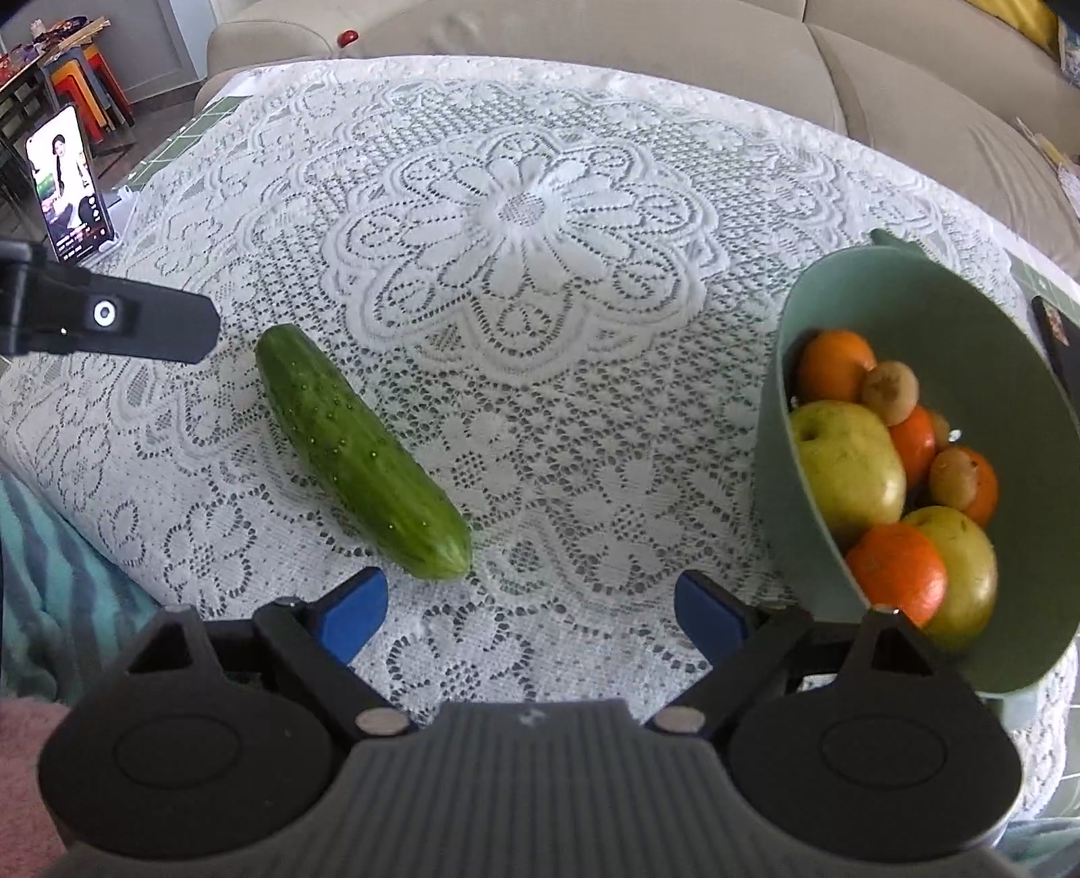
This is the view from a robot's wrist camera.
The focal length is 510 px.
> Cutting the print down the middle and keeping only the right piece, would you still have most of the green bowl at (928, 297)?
yes
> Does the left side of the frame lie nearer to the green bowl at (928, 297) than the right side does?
no
